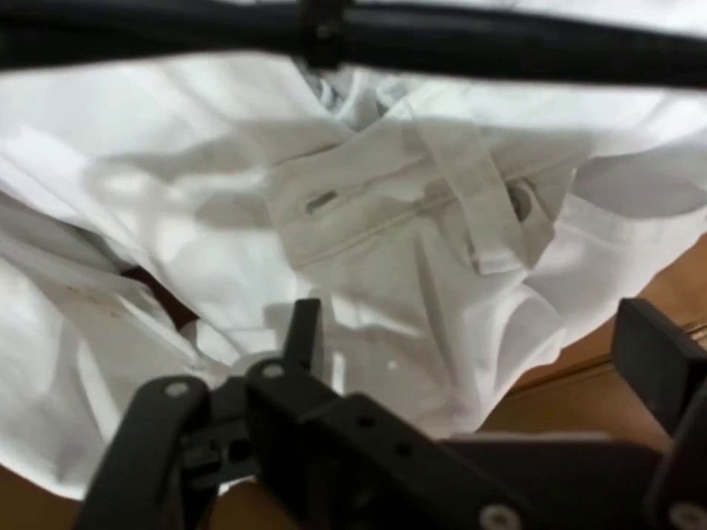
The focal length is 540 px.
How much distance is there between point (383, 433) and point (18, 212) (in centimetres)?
15.8

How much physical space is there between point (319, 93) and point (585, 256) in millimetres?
103

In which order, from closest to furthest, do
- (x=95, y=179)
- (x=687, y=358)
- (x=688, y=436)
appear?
(x=688, y=436), (x=687, y=358), (x=95, y=179)

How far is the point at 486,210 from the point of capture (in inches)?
6.22

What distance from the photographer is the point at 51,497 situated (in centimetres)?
39.4

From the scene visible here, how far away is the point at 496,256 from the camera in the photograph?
16.1 centimetres

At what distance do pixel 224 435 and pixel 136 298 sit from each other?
12.0 cm

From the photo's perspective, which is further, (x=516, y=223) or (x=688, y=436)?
(x=516, y=223)

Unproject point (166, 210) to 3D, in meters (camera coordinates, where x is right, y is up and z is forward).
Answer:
(-0.061, 0.018, 0.178)

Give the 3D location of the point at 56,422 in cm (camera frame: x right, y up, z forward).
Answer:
(-8.9, -4.7, 16.5)

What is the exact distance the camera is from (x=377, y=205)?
168 mm

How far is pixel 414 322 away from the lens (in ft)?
0.58

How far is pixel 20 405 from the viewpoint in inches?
6.29

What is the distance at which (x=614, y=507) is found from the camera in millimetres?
80

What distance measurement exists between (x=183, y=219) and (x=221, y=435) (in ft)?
0.29

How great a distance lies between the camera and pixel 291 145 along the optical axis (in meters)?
0.16

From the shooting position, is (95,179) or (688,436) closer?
(688,436)
